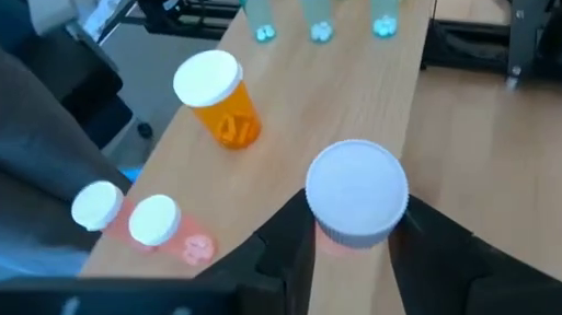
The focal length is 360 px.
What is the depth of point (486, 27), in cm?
48.0
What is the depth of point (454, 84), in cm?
46.3
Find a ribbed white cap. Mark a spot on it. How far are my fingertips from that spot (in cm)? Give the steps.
Where the fingertips would meet: pixel (351, 203), depth: about 10.9 cm
Ribbed white cap: pixel (357, 195), depth: about 8.5 cm
Ahead = object depth - fingertip depth = 8.5 - 10.9 = -2.4 cm
Right of the fingertips: about -0.1 cm
Down from the fingertips: about -0.6 cm
Straight-line distance = sqrt(ahead^2 + right^2 + down^2) = sqrt((-2.4)^2 + (-0.1)^2 + (-0.6)^2) = 2.5 cm
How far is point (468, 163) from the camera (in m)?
0.399
